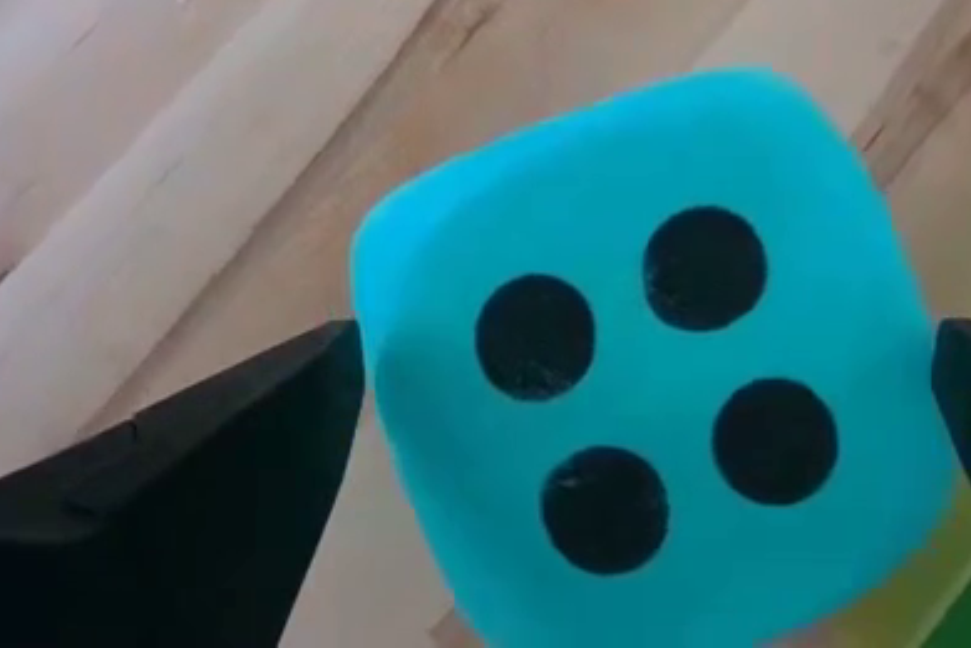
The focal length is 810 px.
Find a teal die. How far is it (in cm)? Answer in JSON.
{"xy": [649, 386], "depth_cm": 10.8}
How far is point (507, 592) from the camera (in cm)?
10.9
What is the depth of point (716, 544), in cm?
10.6
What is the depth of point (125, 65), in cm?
19.3
